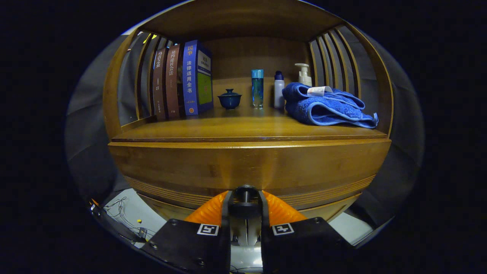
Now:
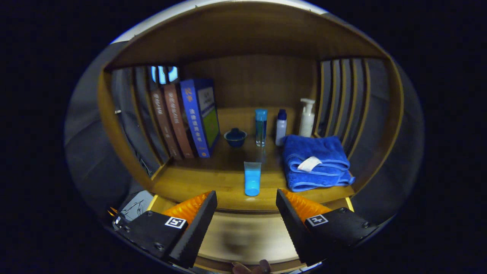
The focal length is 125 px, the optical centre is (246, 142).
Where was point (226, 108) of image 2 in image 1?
[221, 78]
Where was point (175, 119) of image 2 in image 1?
[170, 72]
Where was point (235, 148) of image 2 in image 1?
[229, 110]
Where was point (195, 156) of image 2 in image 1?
[180, 115]
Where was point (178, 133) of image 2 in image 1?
[169, 85]
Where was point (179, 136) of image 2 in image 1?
[171, 91]
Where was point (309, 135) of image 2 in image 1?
hidden
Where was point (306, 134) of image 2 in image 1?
hidden
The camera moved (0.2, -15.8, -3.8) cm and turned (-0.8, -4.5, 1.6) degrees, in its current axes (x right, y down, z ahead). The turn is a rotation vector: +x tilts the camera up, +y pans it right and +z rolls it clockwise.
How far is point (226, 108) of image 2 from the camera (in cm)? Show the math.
In image 1: (221, 78)
Lens distortion: too large to triangulate
Estimated depth ≈ 51.0 cm
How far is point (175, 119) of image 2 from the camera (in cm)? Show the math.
In image 1: (170, 72)
Lens distortion: too large to triangulate
Estimated depth ≈ 32.8 cm
